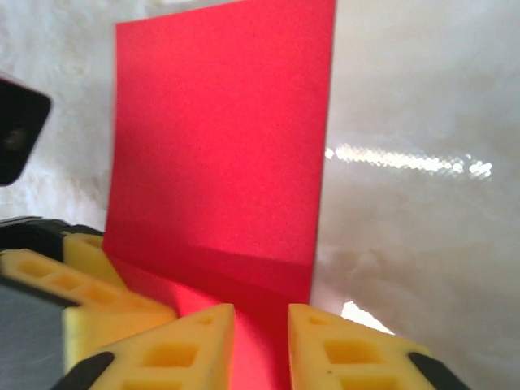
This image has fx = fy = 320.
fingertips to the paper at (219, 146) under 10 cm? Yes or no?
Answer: yes
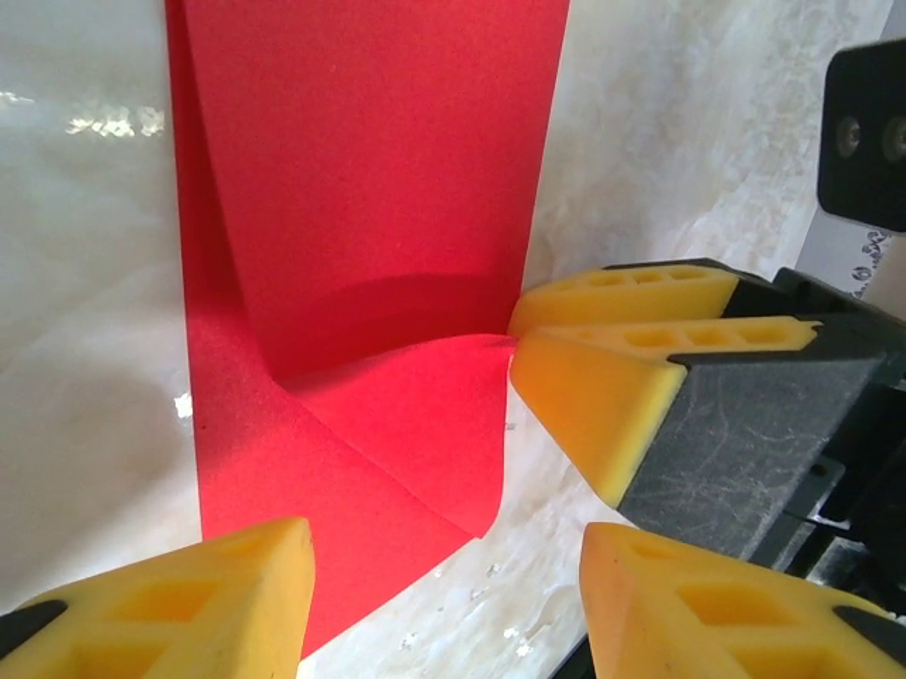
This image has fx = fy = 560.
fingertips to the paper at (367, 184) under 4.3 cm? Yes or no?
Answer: no
